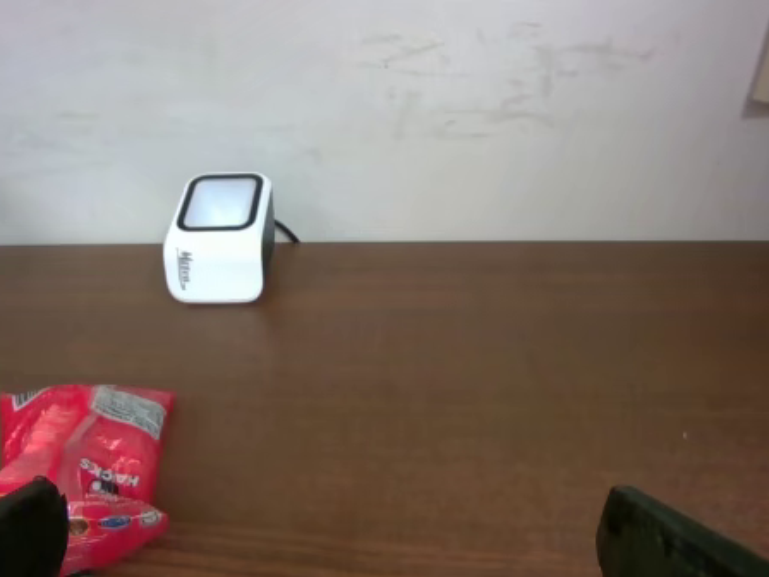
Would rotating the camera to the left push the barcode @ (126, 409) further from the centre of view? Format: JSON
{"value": "no"}
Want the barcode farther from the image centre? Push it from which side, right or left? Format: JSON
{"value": "right"}
